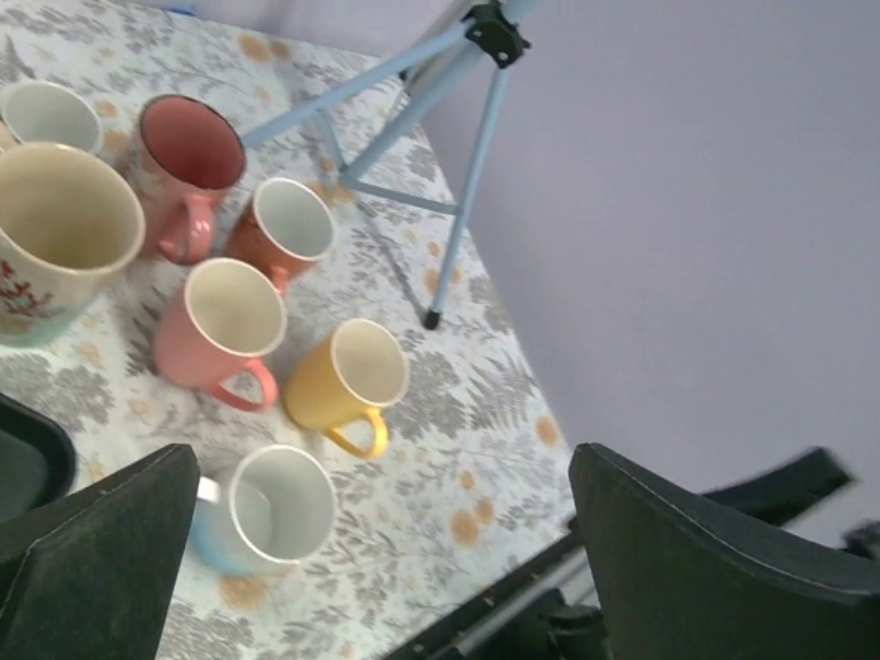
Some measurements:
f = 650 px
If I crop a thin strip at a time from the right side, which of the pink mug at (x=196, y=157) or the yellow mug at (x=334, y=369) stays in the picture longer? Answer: The pink mug.
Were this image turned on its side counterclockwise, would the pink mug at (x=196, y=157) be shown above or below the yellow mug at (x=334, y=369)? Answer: Below.
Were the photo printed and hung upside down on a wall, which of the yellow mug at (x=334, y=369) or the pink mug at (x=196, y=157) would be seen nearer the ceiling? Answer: The yellow mug.
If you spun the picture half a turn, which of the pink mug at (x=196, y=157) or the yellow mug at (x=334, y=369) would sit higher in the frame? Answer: The yellow mug.
